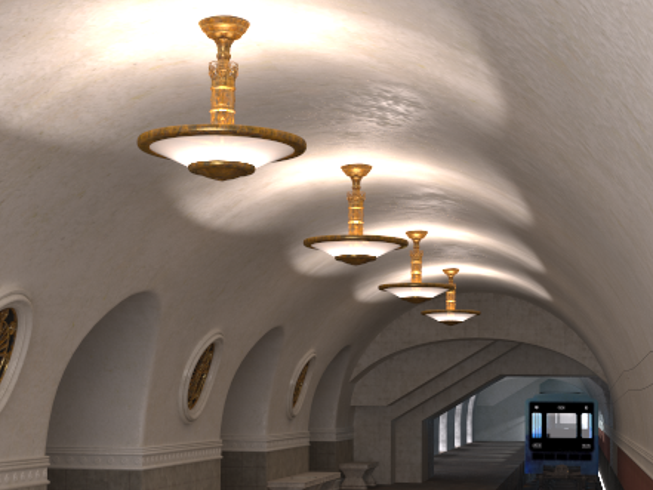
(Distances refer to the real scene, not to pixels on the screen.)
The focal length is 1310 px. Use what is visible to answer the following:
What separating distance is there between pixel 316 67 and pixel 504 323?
18.2m

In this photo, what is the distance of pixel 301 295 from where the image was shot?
1883 centimetres

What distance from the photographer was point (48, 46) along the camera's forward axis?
778 centimetres

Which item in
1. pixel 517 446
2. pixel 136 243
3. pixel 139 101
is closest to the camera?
pixel 139 101

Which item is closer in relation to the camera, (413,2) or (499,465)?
(413,2)

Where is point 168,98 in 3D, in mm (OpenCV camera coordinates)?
(-1122, -1036, 9368)

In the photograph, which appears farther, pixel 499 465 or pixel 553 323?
pixel 499 465

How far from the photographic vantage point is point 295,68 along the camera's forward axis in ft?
29.5

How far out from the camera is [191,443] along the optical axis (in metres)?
16.4

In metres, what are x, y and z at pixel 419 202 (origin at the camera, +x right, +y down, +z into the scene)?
(1.05, -0.48, 14.76)

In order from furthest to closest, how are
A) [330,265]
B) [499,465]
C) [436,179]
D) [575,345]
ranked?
[499,465] → [575,345] → [330,265] → [436,179]

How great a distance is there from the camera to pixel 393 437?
94.0 ft

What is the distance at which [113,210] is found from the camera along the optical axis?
11063 mm

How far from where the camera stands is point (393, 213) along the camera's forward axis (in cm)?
1575

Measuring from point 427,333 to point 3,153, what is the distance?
18.6 m

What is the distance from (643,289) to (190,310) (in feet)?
22.9

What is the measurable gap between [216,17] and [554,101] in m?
2.23

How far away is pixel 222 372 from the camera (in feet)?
57.2

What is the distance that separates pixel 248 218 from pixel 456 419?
42.4 metres

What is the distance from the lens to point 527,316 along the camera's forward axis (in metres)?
26.4

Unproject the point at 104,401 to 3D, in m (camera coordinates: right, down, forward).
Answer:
(-2.50, 1.77, 14.74)

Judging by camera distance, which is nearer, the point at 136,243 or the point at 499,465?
the point at 136,243

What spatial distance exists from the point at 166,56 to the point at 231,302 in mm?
7897
